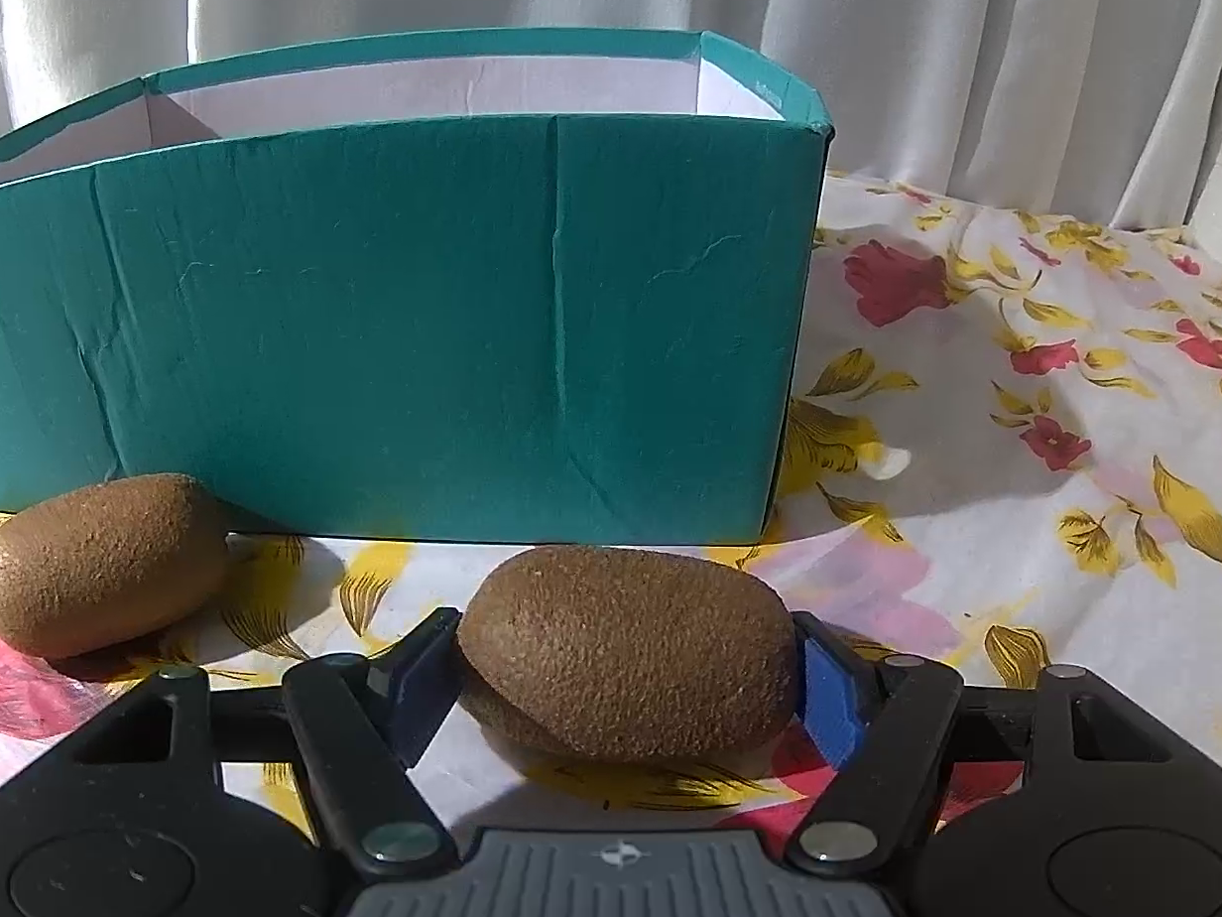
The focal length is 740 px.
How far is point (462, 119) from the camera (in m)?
0.12
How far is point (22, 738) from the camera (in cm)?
12.4
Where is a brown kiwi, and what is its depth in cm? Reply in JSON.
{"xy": [631, 653], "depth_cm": 12.3}
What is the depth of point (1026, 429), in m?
0.24
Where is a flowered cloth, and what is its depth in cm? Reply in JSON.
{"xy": [1107, 474], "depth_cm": 21.7}
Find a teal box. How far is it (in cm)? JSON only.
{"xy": [373, 316], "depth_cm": 14.6}
